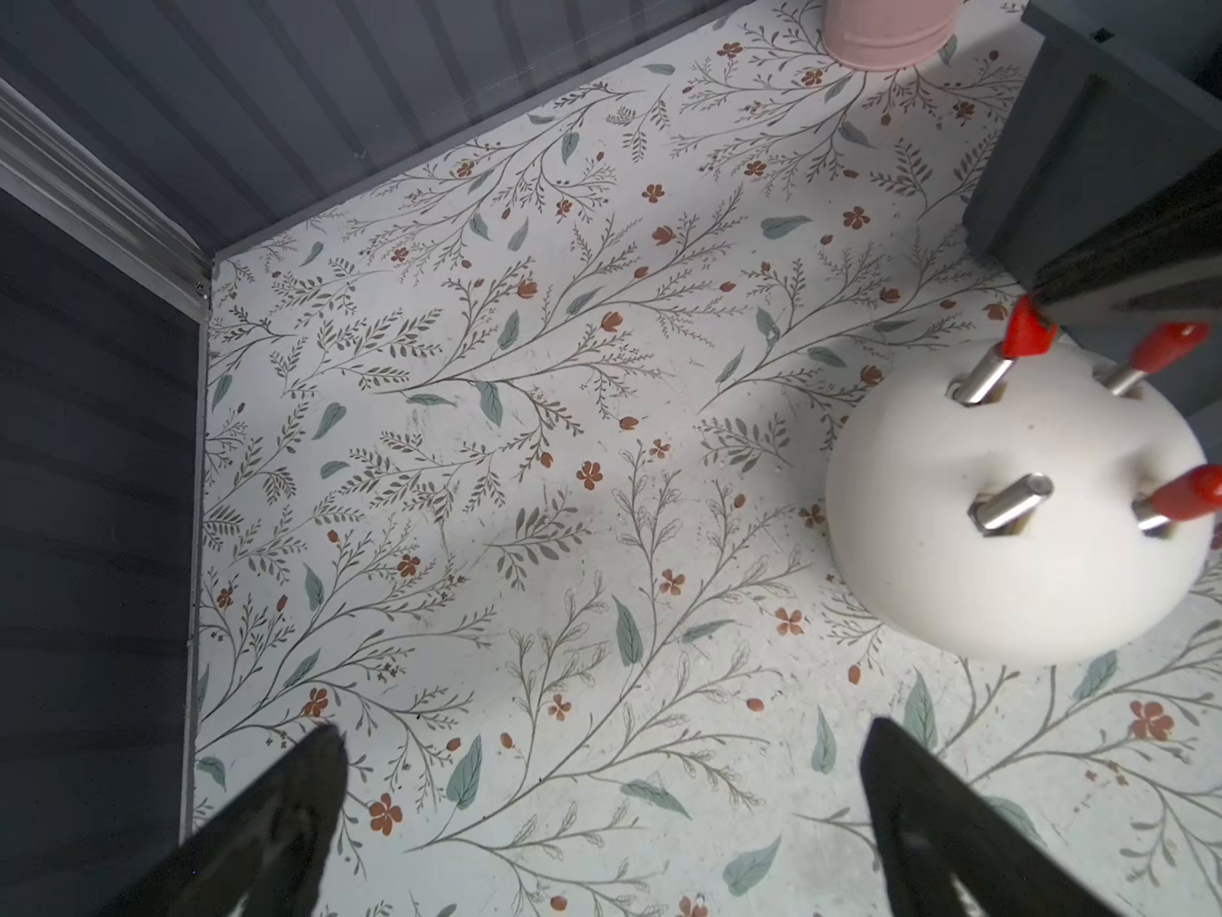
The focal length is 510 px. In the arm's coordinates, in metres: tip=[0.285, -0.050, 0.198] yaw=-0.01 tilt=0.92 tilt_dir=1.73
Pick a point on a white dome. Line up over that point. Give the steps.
White dome: at (970, 570)
Where the gripper would land: (676, 722)
Offset right in the picture ≈ 0.108 m
Offset up in the picture ≈ 0.044 m
Picture right, in the arm's axes = (cos(yaw), sin(yaw)) = (cos(-0.01), sin(-0.01)) = (1.000, -0.010)
Picture up, in the arm's axes = (-sin(yaw), cos(yaw)) = (0.010, 1.000)
Move = offset right · picture right + offset up · picture up = 0.108 · (1.000, -0.010) + 0.044 · (0.010, 1.000) = (0.108, 0.043) m
Goal = tip + move = (0.285, -0.050) + (0.108, 0.043) = (0.393, -0.007) m
Distance to move = √(0.108² + 0.043²) = 0.116 m
Lined up to begin with (within 0.02 m)? 0.116 ≥ 0.02, so no
